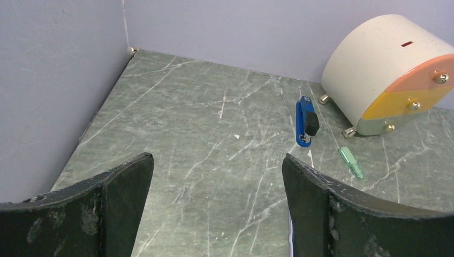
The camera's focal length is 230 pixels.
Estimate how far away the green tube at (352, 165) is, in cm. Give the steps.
Actual size ≈ 8.5 cm
Opposite edges: (341, 147), (362, 179)
Apparent size = sqrt((362 - 341)^2 + (179 - 147)^2) = 38 px
Distance from the camera = focal length * actual size / apparent size = 230 * 8.5 / 38 = 51.4 cm
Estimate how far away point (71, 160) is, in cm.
44.3
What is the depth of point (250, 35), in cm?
64.3
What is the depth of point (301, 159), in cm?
53.4
